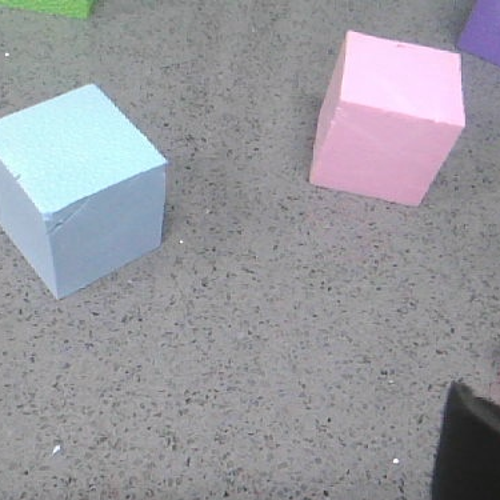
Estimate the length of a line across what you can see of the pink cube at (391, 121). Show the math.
True size ≈ 8.2 cm
Edge pixels: (375, 197), (408, 43)
Apparent size = √((408 - 375)² + (197 - 43)²) = 157 px
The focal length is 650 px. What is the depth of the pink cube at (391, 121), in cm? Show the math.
Depth = focal length · true size / apparent size = 650 · 8.2 / 157 = 33.9 cm
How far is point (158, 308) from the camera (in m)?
0.310
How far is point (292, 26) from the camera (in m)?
0.454
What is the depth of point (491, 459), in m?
0.085
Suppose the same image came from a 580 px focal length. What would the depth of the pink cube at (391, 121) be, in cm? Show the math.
Depth = focal length · true size / apparent size = 580 · 8.2 / 157 = 30.3 cm
